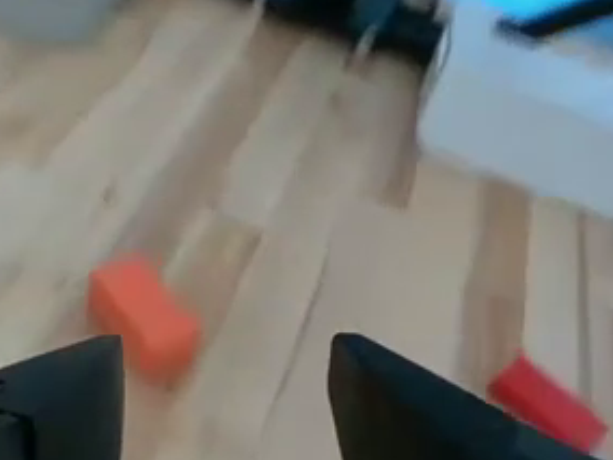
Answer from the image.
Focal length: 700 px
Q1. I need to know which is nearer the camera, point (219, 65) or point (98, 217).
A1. point (98, 217)

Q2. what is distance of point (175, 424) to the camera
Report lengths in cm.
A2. 34.9

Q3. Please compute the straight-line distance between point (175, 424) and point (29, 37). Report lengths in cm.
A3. 35.4

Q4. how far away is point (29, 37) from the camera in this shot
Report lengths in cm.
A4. 53.7

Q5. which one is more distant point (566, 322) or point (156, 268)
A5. point (566, 322)

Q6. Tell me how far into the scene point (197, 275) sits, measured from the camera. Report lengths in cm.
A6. 42.3

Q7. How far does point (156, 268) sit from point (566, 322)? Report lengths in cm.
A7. 27.5

